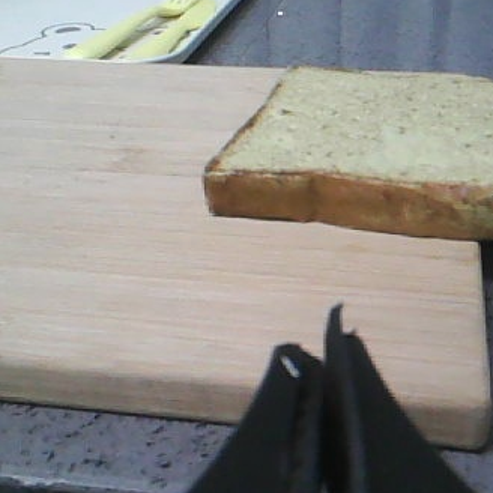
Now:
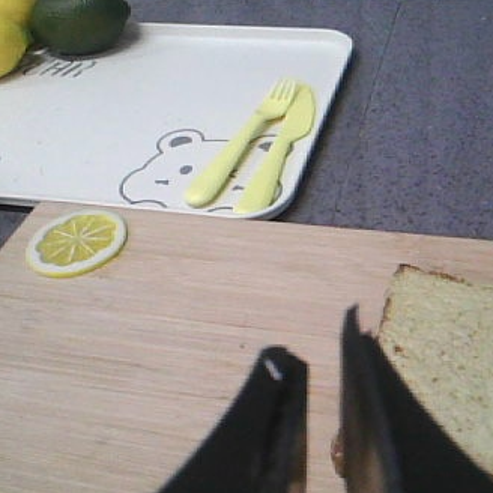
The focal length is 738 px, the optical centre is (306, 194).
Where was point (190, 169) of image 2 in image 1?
[73, 45]
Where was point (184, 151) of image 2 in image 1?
[69, 35]
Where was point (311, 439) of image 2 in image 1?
[182, 193]
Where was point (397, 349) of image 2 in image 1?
[285, 111]
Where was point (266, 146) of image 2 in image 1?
[159, 32]
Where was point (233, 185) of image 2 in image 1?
[120, 55]
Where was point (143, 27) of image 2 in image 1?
out of view
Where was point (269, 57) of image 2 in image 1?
out of view
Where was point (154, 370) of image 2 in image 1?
[4, 153]
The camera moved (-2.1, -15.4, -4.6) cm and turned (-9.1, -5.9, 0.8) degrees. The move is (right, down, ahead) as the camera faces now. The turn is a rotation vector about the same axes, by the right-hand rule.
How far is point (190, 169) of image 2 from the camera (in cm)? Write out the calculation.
Match in image 1: (73, 45)
Lens distortion: small
With the camera's turn undone = (73, 45) rotated by (9.1, 5.9, -0.8) degrees = (143, -73)
Shift in y = -73 - 169 = -242 px
Pixels from centre = -73 - 194 = -267 px
Depth = (focal length × move down - pixels from centre × move ahead) / shift = (738 × (-15.4) - (-267) × (-4.6)) / (-242) = (-11365.2 - 1228.2) / (-242) = -12593.4 / (-242) = 52.0 cm
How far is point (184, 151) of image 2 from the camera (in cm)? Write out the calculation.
Match in image 1: (69, 35)
Lens distortion: small
With the camera's turn undone = (69, 35) rotated by (9.1, 5.9, -0.8) degrees = (138, -84)
Shift in y = -84 - 151 = -235 px
Pixels from centre = -84 - 194 = -278 px
Depth = (focal length × move down - pixels from centre × move ahead) / shift = (738 × (-15.4) - (-278) × (-4.6)) / (-235) = (-11365.2 - 1278.8) / (-235) = -12644 / (-235) = 53.8 cm
